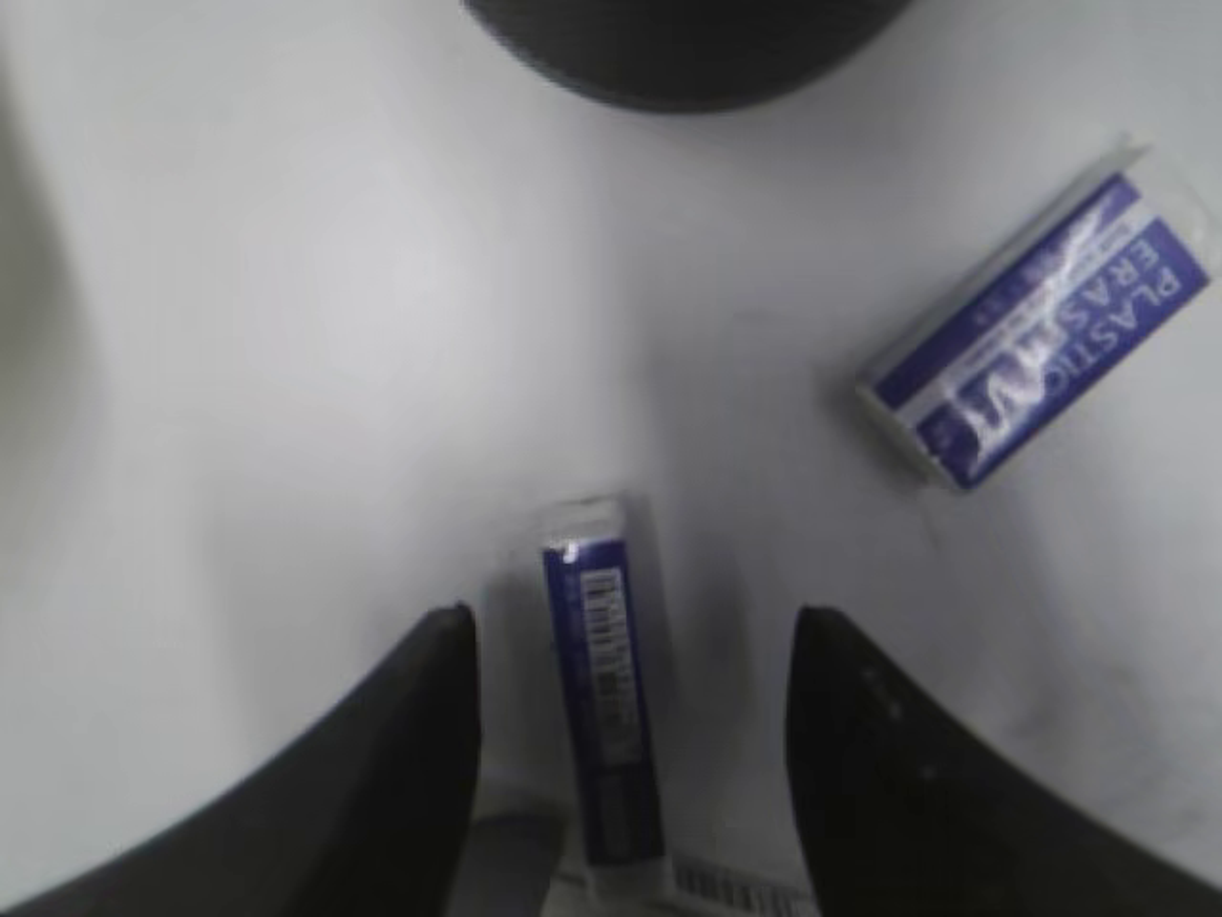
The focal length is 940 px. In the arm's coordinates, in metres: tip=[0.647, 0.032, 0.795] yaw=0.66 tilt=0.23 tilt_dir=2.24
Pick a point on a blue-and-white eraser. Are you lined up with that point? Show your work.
Blue-and-white eraser: pixel (602, 707)
Spot straight below the gripper: (632, 684)
Gap right in the picture ≈ -0.005 m
Gap up in the picture ≈ -0.003 m
Picture right, in the arm's axes = (cos(yaw), sin(yaw)) = (cos(0.66), sin(0.66)) = (0.790, 0.613)
Picture up, in the arm's axes = (-sin(yaw), cos(yaw)) = (-0.613, 0.790)
Move = gap right · picture right + gap up · picture up = -0.005 · (0.790, 0.613) + (-0.003) · (-0.613, 0.790) = (-0.002, -0.005) m
Target = tip + move = (0.647, 0.032) + (-0.002, -0.005) = (0.645, 0.027) m
Length of the move = √((-0.002)² + (-0.005)²) = 0.005 m
Lined up (within 0.02 m)? 0.005 < 0.02, so yes
